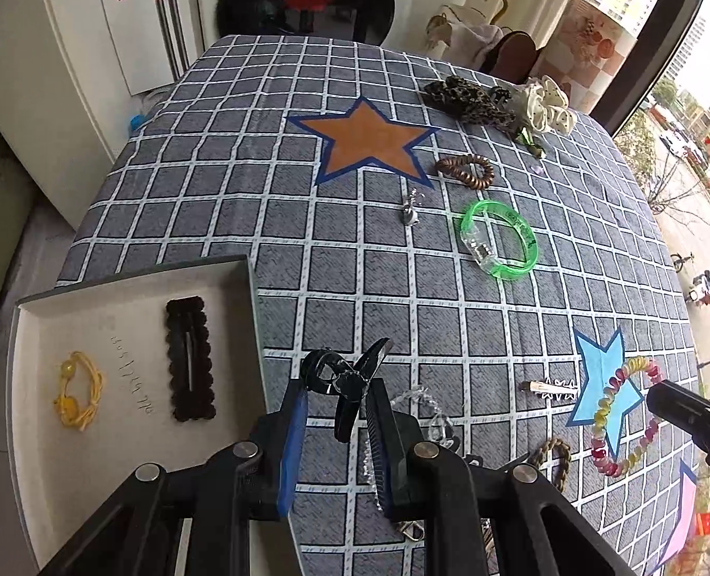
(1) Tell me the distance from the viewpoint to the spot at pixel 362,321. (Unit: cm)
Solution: about 22.3cm
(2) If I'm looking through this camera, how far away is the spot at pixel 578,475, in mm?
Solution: about 192mm
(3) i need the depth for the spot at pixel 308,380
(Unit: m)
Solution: about 0.116m
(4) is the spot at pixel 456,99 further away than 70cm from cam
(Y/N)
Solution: N
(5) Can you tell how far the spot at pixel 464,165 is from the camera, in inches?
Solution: about 12.2in
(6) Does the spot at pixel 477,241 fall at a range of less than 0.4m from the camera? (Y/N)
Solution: Y
